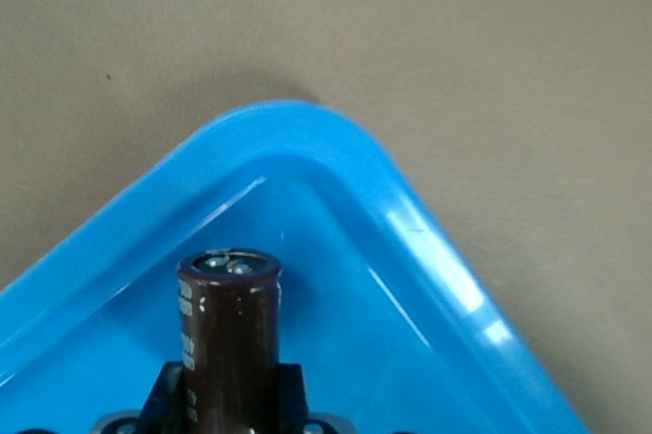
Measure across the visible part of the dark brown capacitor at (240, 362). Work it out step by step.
Physical span ≈ 2.7 cm
Endpoints: (183, 362), (277, 362)
Span in pixels = 277 − 183 = 94 px
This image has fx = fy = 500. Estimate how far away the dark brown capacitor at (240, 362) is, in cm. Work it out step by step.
Distance = focal length × physical span / span in pixels = 500 × 2.7 / 94 = 14.4 cm
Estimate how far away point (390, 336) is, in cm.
17.8
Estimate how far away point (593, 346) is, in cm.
17.6
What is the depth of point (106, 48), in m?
0.163
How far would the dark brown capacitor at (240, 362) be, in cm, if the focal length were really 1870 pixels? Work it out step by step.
Distance = focal length × physical span / span in pixels = 1870 × 2.7 / 94 = 53.7 cm
